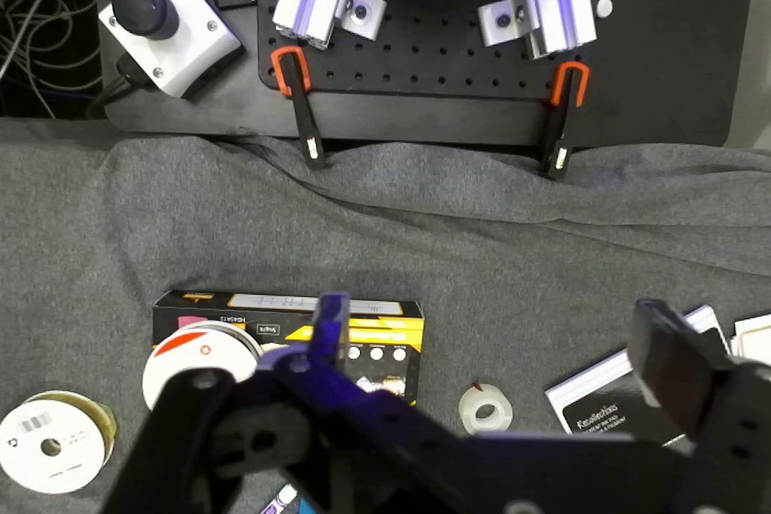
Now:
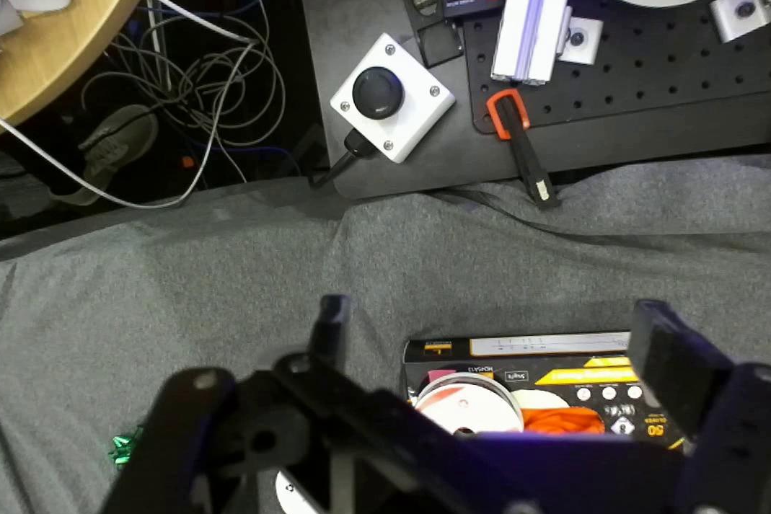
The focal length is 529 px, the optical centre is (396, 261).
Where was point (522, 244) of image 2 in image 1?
[297, 204]
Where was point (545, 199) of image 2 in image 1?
[314, 158]
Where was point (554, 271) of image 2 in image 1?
[325, 235]
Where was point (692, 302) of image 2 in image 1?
[443, 280]
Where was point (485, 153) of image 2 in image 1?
[269, 108]
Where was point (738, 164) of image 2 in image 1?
[488, 158]
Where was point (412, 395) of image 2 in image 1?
[159, 340]
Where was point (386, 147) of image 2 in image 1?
[156, 74]
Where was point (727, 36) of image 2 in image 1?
[488, 41]
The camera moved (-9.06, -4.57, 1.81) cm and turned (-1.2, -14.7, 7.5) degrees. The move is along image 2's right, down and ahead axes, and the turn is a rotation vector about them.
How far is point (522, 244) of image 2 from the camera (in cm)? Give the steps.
Same point in image 1: (297, 204)
Lens distortion: small
With the camera's turn undone = (297, 204) rotated by (1.2, 14.7, -7.5) degrees = (426, 198)
Shift in x = 426 - 522 = -96 px
Pixels from centre = 426 - 396 = 30 px
Depth = (focal length · move right - pixels from centre · move ahead) / shift = (529 · (-9.06) - 30 · 1.81) / (-96) = (-4792.74 - 54.3) / (-96) = -4847.04 / (-96) = 50.5 cm
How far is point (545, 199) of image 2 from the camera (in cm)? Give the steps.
Same point in image 1: (314, 158)
Lens distortion: small
With the camera's turn undone = (314, 158) rotated by (1.2, 14.7, -7.5) degrees = (437, 150)
Shift in x = 437 - 545 = -108 px
Pixels from centre = 437 - 396 = 41 px
Depth = (focal length · move right - pixels from centre · move ahead) / shift = (529 · (-9.06) - 41 · 1.81) / (-108) = (-4792.74 - 74.21) / (-108) = -4866.95 / (-108) = 45.1 cm
